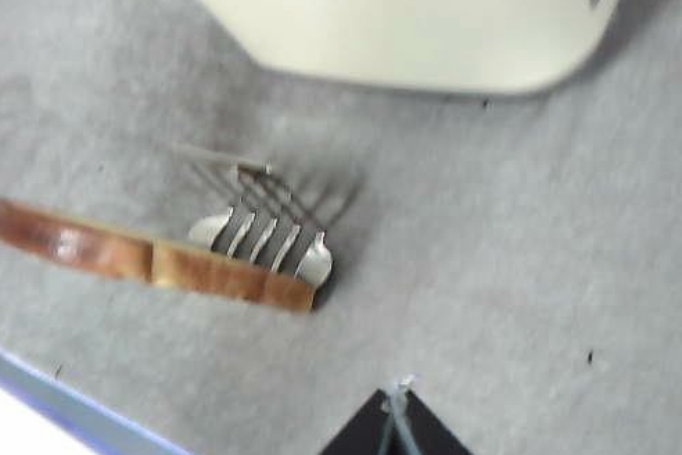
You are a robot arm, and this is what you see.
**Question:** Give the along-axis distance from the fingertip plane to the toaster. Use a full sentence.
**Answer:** The axial distance from the jaws to the toaster is 213 millimetres.

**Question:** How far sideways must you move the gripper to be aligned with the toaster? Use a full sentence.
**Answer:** Seen from the wrist camera, the toaster is offset from the fingertips by 2 millimetres to the right.

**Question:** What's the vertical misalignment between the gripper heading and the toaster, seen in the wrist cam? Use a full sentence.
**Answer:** According to the wrist camera, the toaster sits relative to the claw's center line at 83 millimetres up.

